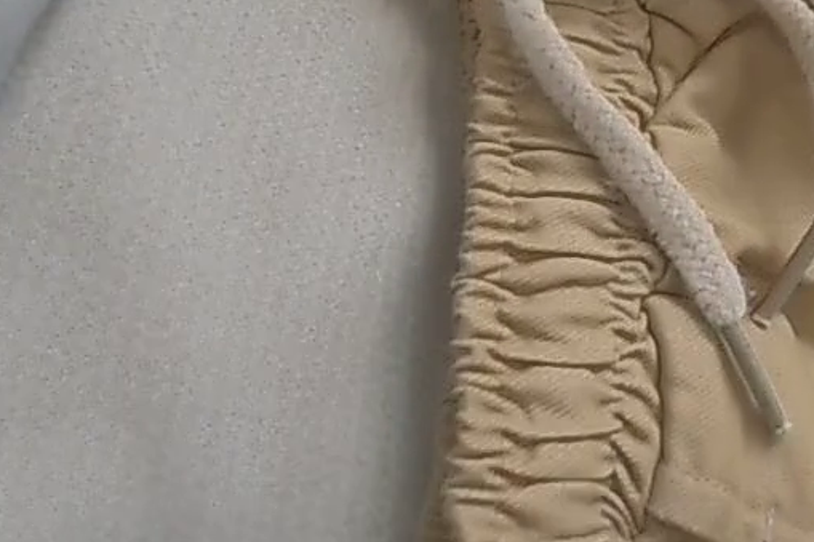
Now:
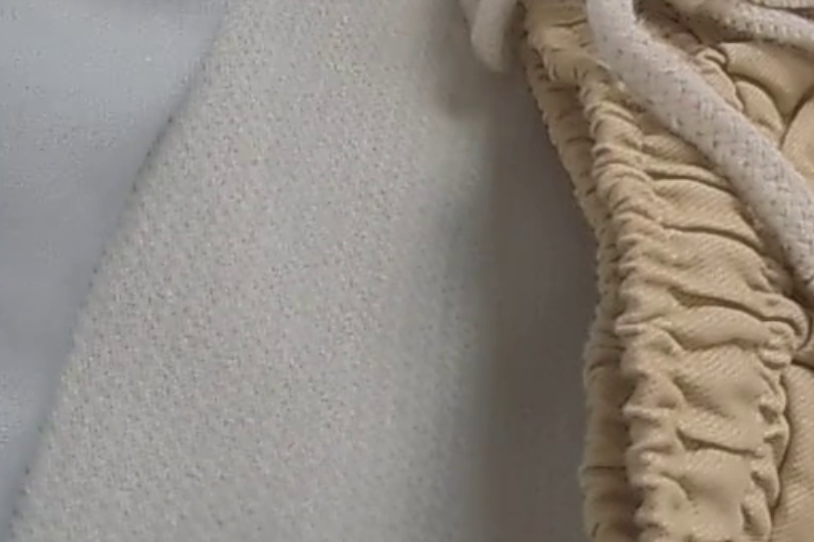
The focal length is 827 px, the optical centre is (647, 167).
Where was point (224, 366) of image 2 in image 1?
[108, 240]
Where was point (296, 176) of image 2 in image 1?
[193, 55]
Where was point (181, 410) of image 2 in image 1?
[61, 282]
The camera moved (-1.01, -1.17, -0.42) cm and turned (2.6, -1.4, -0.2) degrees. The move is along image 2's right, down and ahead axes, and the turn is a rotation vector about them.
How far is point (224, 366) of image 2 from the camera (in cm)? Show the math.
In image 1: (108, 240)
Lens distortion: too large to triangulate
Depth ~ 9.1 cm
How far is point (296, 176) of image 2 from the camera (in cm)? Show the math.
In image 1: (193, 55)
Lens distortion: too large to triangulate
Depth ~ 10.7 cm
